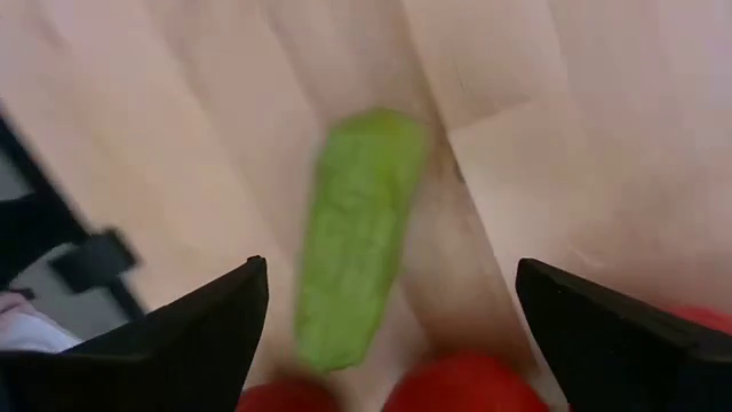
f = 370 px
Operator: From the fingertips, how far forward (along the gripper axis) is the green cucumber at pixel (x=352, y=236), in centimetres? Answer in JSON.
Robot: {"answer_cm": 2.2}
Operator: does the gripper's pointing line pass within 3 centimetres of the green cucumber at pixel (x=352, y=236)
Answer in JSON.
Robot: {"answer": true}
